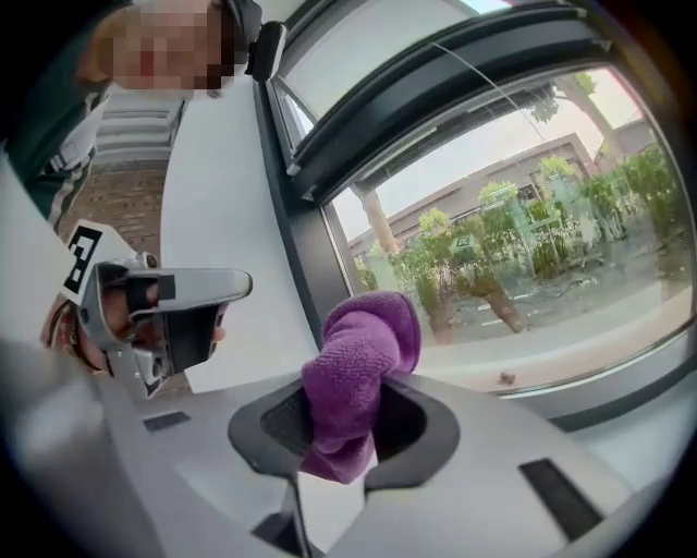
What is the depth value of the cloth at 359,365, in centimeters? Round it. 7 cm
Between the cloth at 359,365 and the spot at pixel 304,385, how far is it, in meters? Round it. 0.03 m
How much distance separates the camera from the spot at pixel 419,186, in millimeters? 288 mm
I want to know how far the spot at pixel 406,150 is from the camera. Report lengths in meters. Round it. 0.28 m
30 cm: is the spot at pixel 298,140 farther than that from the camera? yep
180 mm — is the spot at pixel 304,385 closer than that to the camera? yep
